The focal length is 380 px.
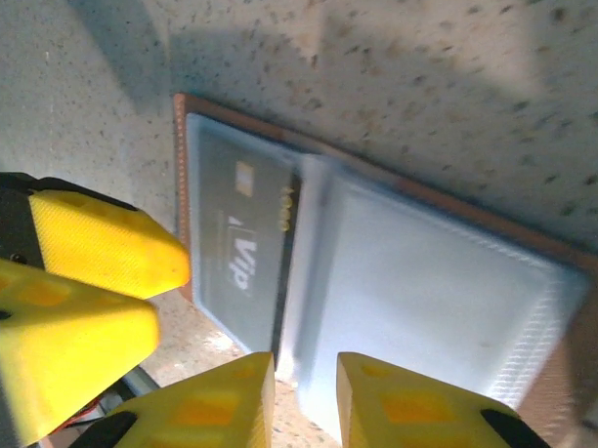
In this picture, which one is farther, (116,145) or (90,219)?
(116,145)

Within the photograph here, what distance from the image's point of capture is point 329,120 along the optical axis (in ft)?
0.372

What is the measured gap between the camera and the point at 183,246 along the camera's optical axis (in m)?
0.152

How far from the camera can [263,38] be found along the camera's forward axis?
0.122 metres

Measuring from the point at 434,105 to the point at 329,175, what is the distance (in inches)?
1.27

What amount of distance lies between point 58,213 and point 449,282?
13.8 cm

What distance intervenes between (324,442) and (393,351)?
0.270ft

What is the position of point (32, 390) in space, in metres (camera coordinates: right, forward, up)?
(-0.061, 0.086, -0.038)

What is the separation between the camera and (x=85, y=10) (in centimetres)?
19.8

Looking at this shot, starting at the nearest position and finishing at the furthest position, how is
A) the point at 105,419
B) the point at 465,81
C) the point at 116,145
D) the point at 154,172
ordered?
the point at 105,419, the point at 465,81, the point at 154,172, the point at 116,145

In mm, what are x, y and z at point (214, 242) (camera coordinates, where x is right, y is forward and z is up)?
(-35, 158, -8)

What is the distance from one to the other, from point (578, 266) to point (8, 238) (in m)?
0.182

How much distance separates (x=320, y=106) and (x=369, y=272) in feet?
0.166

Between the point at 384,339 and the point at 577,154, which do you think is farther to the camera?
the point at 384,339

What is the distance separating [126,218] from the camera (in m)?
0.153

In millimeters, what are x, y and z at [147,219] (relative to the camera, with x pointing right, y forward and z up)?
(-64, 160, 2)

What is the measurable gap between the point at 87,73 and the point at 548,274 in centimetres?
24.4

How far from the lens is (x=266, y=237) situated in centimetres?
13.3

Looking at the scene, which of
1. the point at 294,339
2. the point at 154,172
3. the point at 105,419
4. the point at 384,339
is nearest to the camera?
the point at 105,419

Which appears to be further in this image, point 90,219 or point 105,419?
point 90,219

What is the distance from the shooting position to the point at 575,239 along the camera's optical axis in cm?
7.9

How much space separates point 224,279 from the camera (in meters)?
0.161

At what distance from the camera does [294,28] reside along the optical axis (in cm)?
11.2
